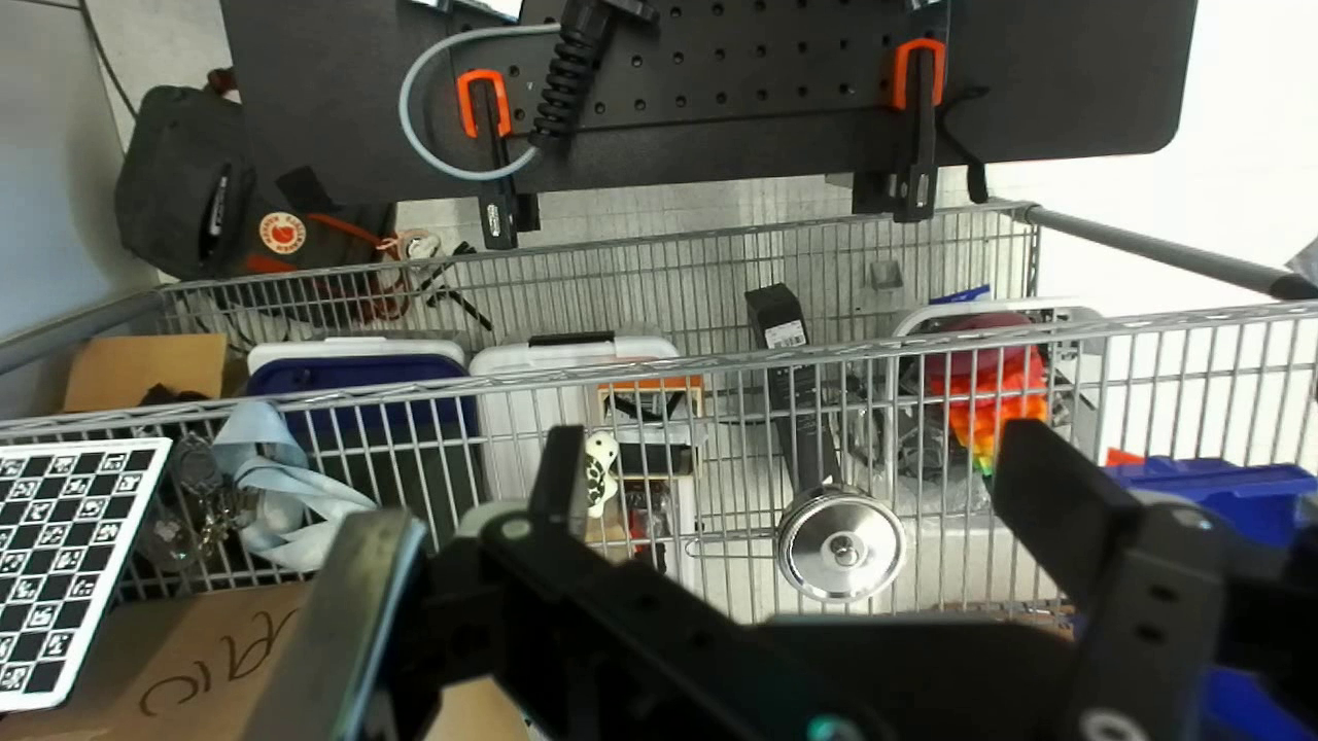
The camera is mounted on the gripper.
Query: Is the small metal pot's width under 50 millimetres?
Result: no
Query: Depth of the lid from the viewer? Roughly is fine. Say it as you would aloud.
Result: six hundred fourteen millimetres
Query: In this picture, how far from the camera is the small metal pot? Roughly is fine. Say it as you would aloud.
Result: six hundred five millimetres
